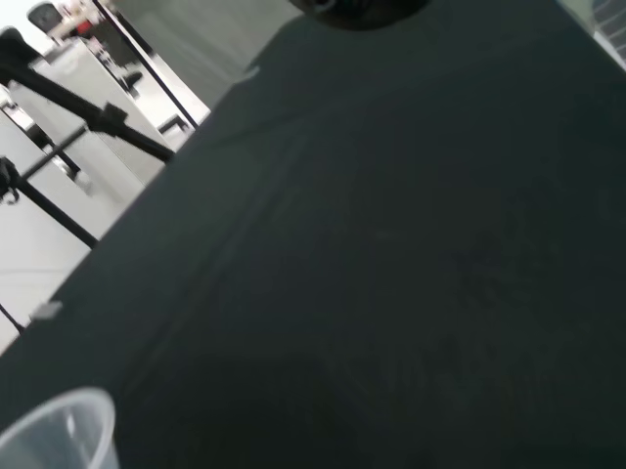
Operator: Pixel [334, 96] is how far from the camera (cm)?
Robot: 59.6
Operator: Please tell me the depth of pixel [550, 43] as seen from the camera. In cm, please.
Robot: 44.2
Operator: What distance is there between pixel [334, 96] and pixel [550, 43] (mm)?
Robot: 217
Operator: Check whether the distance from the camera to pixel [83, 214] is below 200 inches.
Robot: Yes.
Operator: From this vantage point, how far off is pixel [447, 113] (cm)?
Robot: 44.8
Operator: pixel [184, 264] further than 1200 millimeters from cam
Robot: No.
